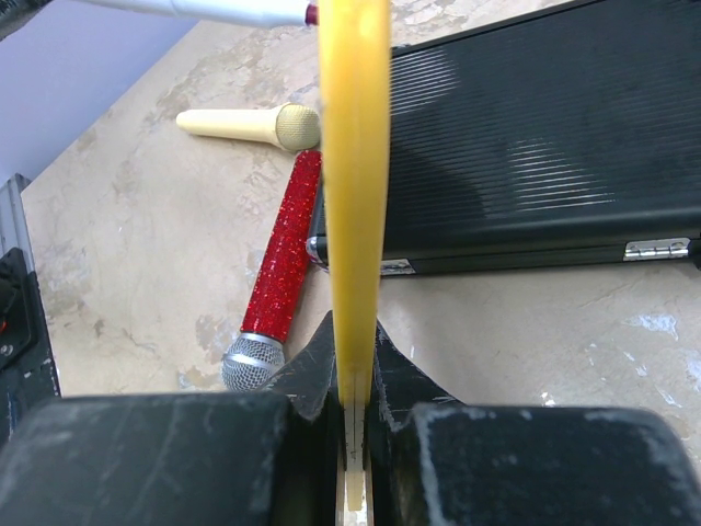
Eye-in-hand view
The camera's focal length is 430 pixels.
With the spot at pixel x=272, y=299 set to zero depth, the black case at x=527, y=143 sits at -7 centimeters.
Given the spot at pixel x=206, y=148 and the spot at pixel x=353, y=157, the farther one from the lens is the spot at pixel x=206, y=148.
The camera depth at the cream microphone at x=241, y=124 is 48 centimeters.
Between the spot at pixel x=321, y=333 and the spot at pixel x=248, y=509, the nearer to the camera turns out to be the spot at pixel x=248, y=509.
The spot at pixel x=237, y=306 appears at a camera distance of 42 centimeters.
